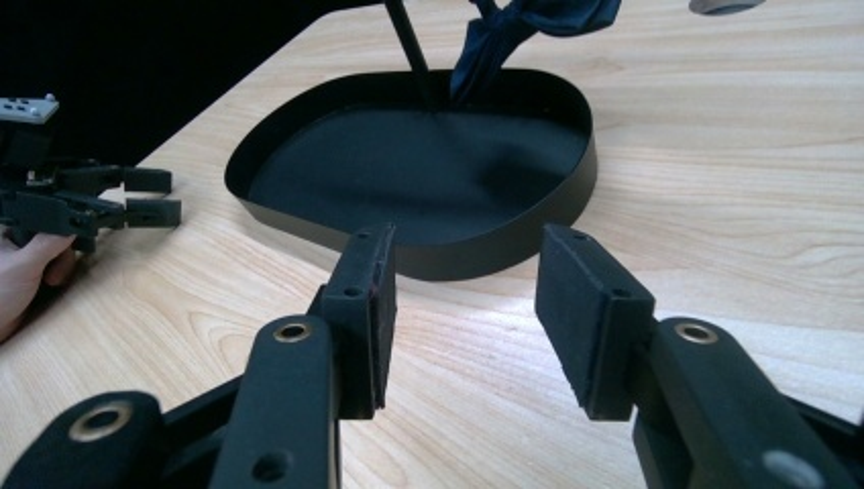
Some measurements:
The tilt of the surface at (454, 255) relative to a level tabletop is 87 degrees.
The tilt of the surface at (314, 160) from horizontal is 1 degree.
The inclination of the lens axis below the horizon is 43 degrees.
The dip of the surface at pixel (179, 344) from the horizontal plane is 0 degrees.
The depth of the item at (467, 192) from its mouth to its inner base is 27 mm.
